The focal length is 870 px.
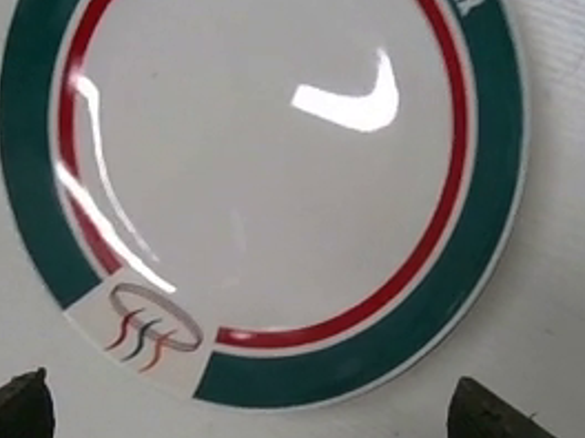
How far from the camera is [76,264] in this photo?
33.4cm

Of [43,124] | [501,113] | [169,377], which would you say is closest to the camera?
[501,113]

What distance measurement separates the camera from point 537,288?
0.296 m

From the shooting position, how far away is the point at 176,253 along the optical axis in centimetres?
32.7

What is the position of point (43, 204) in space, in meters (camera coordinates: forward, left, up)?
(0.337, 0.096, 0.005)

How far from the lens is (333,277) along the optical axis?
0.303 metres

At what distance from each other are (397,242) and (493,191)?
0.037m

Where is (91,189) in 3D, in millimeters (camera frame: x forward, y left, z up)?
(335, 77, 11)

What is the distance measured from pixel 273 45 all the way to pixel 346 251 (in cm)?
7.5

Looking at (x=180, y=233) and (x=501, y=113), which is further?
(x=180, y=233)

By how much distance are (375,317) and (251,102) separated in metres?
0.087

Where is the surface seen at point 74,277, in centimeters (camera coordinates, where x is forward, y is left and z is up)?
(33.3, 8.4, -2.3)

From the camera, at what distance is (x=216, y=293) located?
321 mm

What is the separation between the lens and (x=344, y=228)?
0.301 meters

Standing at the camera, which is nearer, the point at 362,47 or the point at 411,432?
the point at 362,47

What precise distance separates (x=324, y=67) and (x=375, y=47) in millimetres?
19

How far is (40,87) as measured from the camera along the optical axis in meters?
0.334

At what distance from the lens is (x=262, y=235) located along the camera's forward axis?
12.32 inches

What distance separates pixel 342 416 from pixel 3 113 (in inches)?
6.83

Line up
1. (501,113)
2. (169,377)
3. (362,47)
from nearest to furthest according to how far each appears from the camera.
(501,113) → (362,47) → (169,377)

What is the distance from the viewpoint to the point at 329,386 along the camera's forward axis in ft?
0.986

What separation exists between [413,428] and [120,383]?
12.5 centimetres

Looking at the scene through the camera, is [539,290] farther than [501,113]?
Yes
